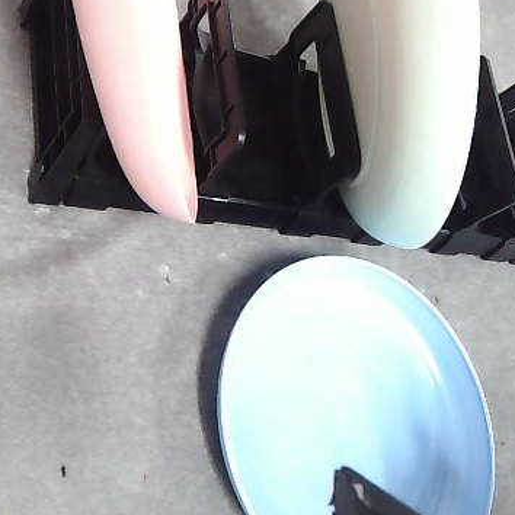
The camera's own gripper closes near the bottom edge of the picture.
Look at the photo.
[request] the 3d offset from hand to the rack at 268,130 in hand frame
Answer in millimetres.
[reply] right by 66, up by 45, forward by 327
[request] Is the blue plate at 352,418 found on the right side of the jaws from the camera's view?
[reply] yes
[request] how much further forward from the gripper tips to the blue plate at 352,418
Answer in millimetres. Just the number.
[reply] 253
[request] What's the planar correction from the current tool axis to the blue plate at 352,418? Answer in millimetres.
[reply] right by 115, down by 118
